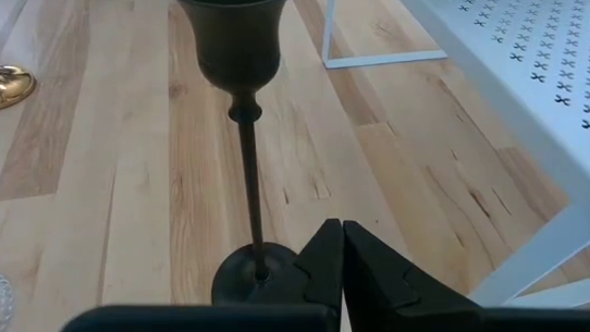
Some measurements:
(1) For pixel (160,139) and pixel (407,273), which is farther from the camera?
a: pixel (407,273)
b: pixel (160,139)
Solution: b
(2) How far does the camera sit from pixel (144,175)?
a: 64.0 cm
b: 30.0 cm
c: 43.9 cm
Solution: b
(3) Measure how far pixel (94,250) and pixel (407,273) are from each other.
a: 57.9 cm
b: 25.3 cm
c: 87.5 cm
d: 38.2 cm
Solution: b
